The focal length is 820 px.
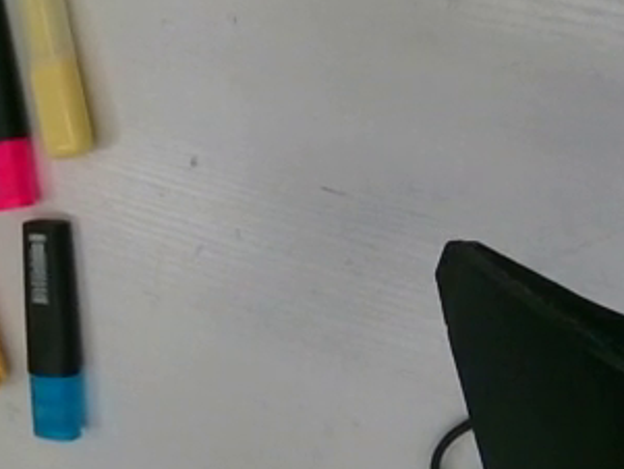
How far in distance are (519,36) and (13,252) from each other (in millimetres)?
252

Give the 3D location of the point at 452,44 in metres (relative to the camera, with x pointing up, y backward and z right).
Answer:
(0.072, -0.310, 0.053)

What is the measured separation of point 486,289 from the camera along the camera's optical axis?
13.2cm

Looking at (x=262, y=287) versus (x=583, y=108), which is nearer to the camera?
(x=583, y=108)

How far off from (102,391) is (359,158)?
0.171 metres

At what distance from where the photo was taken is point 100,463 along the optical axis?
40.2 centimetres

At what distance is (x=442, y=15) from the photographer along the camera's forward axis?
1.013 ft

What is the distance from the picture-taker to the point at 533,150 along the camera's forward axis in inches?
12.25

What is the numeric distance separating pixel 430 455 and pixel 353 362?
47 mm

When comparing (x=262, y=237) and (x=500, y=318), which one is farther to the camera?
(x=262, y=237)

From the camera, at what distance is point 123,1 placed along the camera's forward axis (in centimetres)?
34.4

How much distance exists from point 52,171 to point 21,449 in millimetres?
148

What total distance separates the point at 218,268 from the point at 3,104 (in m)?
0.125

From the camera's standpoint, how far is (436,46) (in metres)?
0.312

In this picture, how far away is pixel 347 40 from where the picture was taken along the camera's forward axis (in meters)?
0.321

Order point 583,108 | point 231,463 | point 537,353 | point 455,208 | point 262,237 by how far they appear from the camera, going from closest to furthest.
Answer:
point 537,353, point 583,108, point 455,208, point 262,237, point 231,463

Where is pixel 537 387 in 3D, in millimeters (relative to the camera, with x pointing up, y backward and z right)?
(-20, -114, 29)

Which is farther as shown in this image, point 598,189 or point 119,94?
point 119,94

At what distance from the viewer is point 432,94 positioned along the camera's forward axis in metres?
0.316

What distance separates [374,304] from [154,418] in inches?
4.82

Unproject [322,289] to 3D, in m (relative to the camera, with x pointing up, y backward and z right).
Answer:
(-0.022, -0.347, 0.003)

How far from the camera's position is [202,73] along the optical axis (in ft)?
1.119

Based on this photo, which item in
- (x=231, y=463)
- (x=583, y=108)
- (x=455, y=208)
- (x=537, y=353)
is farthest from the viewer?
(x=231, y=463)
